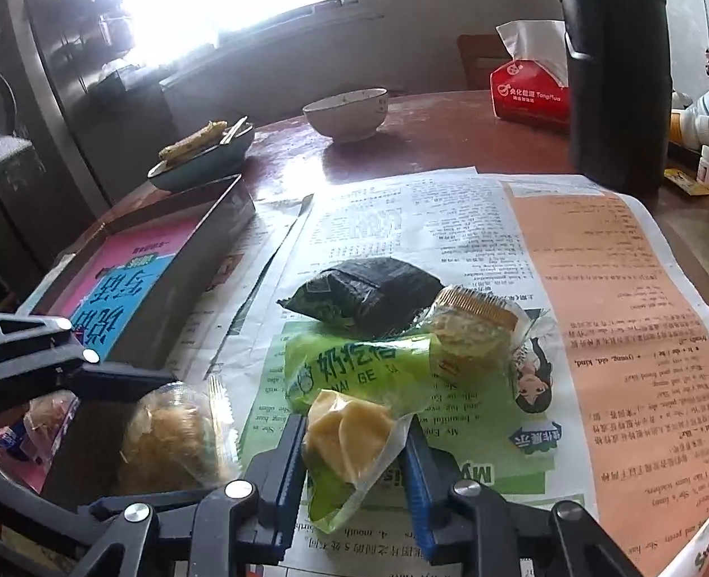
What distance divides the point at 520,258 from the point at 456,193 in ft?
0.273

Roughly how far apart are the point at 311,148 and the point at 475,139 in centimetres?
21.9

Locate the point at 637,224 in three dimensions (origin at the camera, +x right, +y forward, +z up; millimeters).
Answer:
(197, 179, 53)

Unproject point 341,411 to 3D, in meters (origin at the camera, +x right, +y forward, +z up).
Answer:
(-0.004, 0.099, -0.037)

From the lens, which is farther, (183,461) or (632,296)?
(632,296)

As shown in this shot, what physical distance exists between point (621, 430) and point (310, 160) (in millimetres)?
412

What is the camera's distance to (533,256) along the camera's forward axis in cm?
18.4

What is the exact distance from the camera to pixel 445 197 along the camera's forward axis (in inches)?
9.75

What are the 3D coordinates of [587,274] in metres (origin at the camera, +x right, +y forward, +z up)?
(0.132, 0.164, 0.012)

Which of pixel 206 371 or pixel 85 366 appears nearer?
pixel 85 366

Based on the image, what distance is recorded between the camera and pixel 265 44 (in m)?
1.064

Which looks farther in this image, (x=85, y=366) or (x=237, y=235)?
(x=237, y=235)

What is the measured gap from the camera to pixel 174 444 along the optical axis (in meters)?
0.112

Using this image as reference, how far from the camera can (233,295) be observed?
222 mm

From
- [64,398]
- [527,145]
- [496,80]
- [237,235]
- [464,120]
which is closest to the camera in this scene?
[64,398]

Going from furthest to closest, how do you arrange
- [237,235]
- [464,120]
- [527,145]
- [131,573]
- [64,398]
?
[464,120] > [527,145] > [237,235] > [64,398] > [131,573]

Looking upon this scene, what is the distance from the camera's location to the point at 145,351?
17.3cm

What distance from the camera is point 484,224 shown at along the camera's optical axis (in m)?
0.213

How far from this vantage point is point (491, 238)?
7.97 inches

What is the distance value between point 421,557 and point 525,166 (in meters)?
0.317

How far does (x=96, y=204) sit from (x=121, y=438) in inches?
39.27

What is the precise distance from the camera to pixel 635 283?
15.1 cm

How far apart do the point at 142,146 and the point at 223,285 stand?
1.162 m
